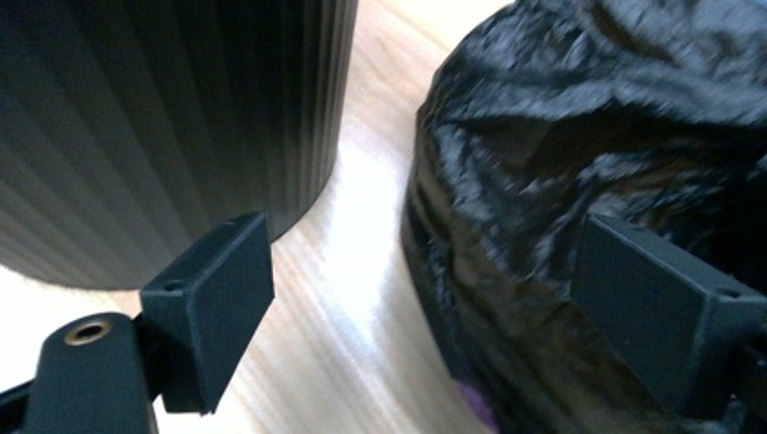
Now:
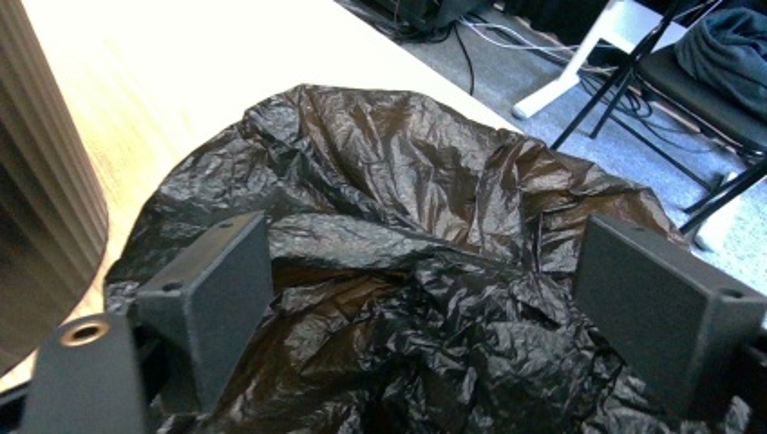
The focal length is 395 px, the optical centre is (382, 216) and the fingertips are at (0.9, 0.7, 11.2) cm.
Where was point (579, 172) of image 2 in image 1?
out of view
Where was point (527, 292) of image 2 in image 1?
out of view
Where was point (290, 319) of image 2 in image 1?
[598, 188]
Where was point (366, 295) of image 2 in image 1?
[669, 178]
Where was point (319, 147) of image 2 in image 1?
[602, 28]
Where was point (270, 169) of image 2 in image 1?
[551, 48]
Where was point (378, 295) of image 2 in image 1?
[688, 178]
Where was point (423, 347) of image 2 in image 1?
out of view
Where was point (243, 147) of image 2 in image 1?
[532, 20]
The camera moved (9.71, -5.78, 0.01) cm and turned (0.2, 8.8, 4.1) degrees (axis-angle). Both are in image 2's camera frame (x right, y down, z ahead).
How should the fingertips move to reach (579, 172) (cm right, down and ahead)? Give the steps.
In image 1: out of view, so can't triangulate
Depth ~ 21.9 cm
Right of the camera = (x - centre x) * depth / focal length = (579 - 382) * 21.9 / 395 = 10.9 cm
Down from the camera = (y - centre y) * depth / focal length = (172 - 216) * 21.9 / 395 = -2.4 cm
From the fingertips = (right, down, depth) - fingertips = (10.9, -2.4, 21.9) - (0.9, 0.7, 11.2) = (10.0, -3.1, 10.7) cm
Between the fingers? no
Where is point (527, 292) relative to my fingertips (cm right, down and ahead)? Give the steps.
In image 1: out of view, so can't triangulate
Depth ~ 14.7 cm
Right of the camera = (x - centre x) * depth / focal length = (527 - 382) * 14.7 / 395 = 5.4 cm
Down from the camera = (y - centre y) * depth / focal length = (292 - 216) * 14.7 / 395 = 2.8 cm
From the fingertips = (right, down, depth) - fingertips = (5.4, 2.8, 14.7) - (0.9, 0.7, 11.2) = (4.5, 2.1, 3.5) cm
Between the fingers? no
